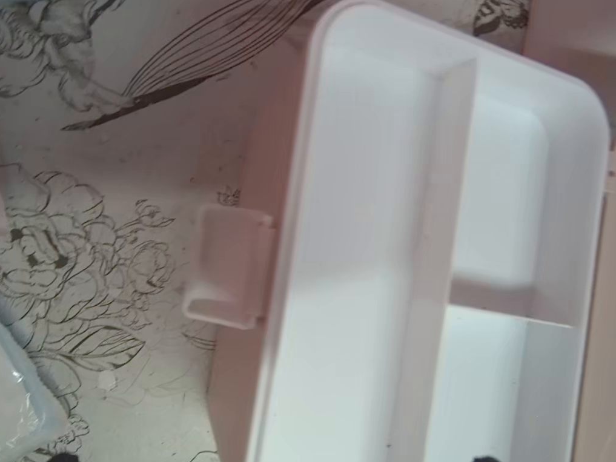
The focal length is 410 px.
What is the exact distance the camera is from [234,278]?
0.512 ft

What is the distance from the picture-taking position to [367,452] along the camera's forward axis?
177 mm

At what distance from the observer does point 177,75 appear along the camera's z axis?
0.27 metres

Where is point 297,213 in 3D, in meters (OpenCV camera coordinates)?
(-0.005, -0.006, 0.151)

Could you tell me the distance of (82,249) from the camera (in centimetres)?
24.3

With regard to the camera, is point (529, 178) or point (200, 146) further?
point (200, 146)

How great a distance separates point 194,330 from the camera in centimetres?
26.4

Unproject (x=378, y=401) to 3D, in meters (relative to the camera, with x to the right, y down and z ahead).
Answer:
(0.030, 0.070, 0.178)

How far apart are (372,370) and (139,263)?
16.1cm

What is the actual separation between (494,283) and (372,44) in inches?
4.56

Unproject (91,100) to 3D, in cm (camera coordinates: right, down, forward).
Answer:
(-13.6, -7.6, 24.9)

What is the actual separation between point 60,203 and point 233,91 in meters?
0.13

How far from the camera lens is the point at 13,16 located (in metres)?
0.24

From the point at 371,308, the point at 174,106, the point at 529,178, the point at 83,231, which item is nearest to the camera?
the point at 371,308

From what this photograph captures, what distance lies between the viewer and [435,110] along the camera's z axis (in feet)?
0.62

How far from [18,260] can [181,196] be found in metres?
0.10

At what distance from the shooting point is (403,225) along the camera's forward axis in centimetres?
18.2

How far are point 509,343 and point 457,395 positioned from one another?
0.04 metres

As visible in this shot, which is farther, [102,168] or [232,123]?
[232,123]

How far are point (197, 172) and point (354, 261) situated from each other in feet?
0.47

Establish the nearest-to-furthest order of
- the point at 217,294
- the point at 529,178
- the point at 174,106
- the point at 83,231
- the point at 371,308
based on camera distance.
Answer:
the point at 217,294 < the point at 371,308 < the point at 529,178 < the point at 83,231 < the point at 174,106

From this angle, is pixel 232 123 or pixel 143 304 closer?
pixel 143 304

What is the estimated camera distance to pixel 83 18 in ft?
0.82
